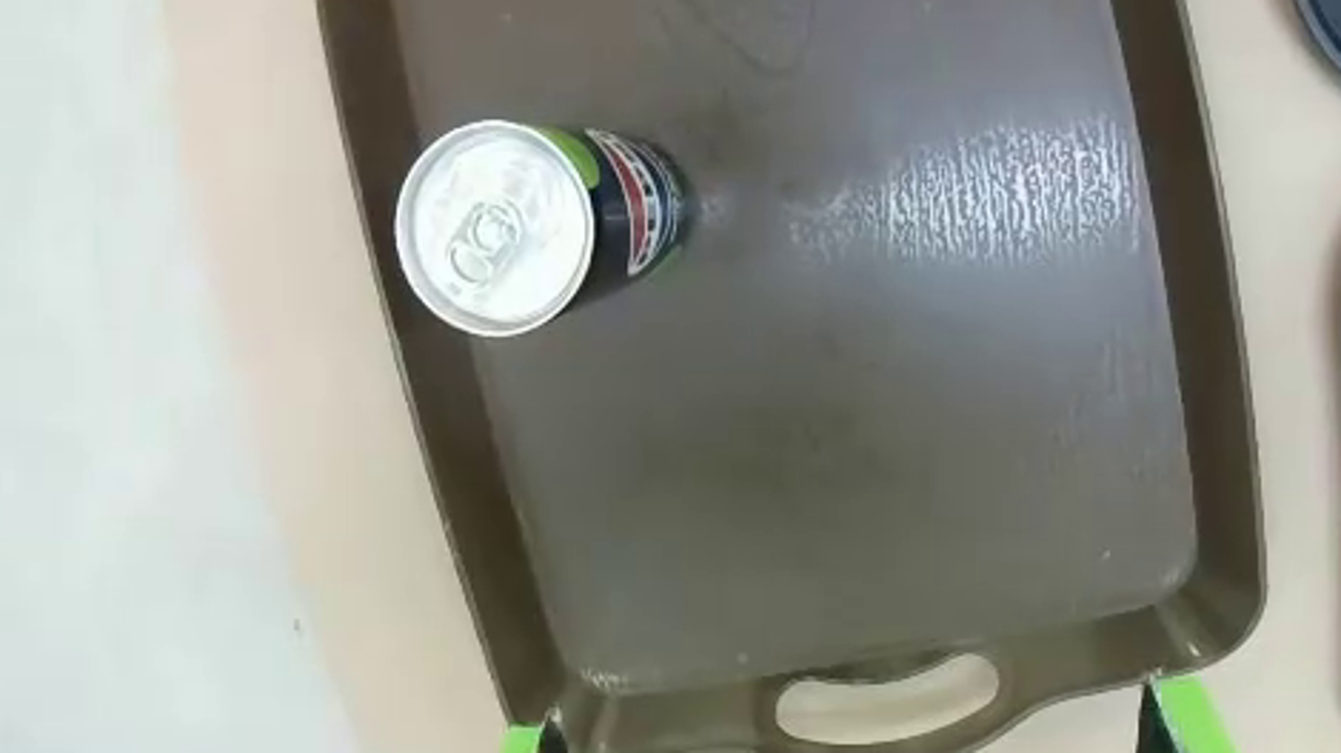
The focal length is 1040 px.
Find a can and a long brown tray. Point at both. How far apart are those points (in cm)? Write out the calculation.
Can: pixel (523, 223), depth ≈ 24.0 cm
Long brown tray: pixel (917, 417), depth ≈ 36.1 cm
Gap across the image ≈ 12.0 cm
Depth gap = 36.1 − 24.0 = 12.1 cm
Total distance = √(gap across the image² + depth gap²) = √(12.0² + 12.1²) = 17.0 cm
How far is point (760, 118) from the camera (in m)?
0.342
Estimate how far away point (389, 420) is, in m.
0.384
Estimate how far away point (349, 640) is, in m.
0.411
